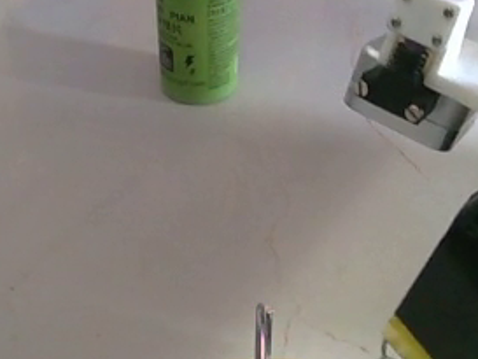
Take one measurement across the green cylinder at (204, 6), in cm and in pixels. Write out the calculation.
Actual size: about 4.7 cm
Edges: (158, 9), (238, 5)
Size in the image = sqrt((238 - 158)^2 + (9 - 5)^2) = 80 px
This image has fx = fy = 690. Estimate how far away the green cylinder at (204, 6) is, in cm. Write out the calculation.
Distance from the camera = focal length * actual size / size in the image = 690 * 4.7 / 80 = 40.5 cm
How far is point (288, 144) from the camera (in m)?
0.410
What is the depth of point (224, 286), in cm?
32.8
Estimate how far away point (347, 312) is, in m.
0.318
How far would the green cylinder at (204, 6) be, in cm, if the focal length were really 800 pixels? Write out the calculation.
Distance from the camera = focal length * actual size / size in the image = 800 * 4.7 / 80 = 47.0 cm
